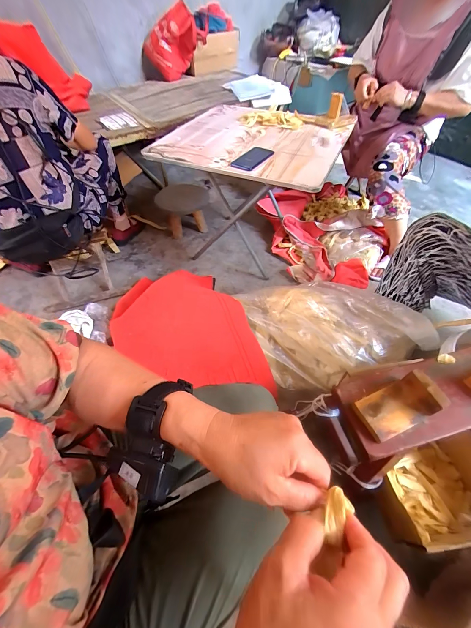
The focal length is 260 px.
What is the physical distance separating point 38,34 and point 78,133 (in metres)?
0.704

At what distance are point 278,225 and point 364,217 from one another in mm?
393

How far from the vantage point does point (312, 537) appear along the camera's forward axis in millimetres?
184

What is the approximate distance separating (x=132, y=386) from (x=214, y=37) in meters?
2.091

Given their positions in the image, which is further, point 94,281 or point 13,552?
point 94,281

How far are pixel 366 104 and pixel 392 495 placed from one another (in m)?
1.378

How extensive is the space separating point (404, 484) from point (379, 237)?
98.5 cm

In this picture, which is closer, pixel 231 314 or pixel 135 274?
pixel 231 314

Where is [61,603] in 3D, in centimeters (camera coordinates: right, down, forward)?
(-12.6, 21.1, 19.0)

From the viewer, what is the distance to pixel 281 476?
0.210 metres

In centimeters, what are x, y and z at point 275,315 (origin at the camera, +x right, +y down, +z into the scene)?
(13.2, 0.3, 85.9)

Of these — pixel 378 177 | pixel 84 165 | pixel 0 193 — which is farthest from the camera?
pixel 378 177

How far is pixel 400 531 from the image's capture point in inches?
18.94

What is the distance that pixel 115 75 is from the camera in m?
1.464

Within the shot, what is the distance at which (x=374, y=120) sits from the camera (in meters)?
1.164

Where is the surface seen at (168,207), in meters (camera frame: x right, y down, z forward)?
(-0.312, -0.493, 1.210)

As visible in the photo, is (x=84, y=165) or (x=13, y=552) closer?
(x=13, y=552)

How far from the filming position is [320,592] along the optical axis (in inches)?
6.23

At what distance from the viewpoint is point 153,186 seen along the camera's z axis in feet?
5.254

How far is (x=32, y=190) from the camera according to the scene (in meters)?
0.718

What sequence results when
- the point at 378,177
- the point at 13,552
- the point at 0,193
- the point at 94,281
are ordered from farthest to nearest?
the point at 94,281, the point at 378,177, the point at 0,193, the point at 13,552

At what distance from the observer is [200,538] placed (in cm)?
28.6

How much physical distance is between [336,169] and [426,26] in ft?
2.686
